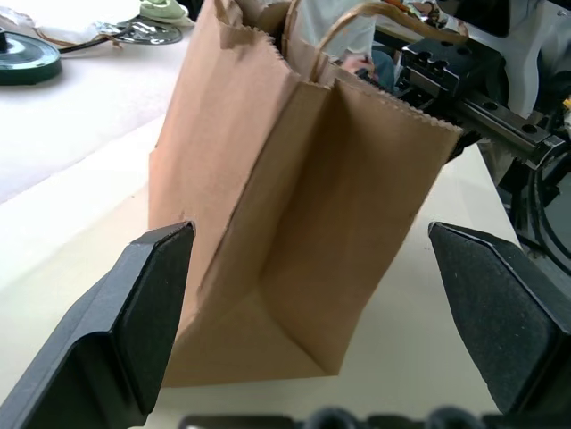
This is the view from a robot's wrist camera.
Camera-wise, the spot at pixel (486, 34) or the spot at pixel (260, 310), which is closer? The spot at pixel (260, 310).
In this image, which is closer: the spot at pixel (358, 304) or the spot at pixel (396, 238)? The spot at pixel (396, 238).
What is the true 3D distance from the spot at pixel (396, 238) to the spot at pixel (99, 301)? 9.1 cm.
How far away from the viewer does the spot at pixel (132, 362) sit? 6.3 cm.
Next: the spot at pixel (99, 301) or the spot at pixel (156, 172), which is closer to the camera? The spot at pixel (99, 301).
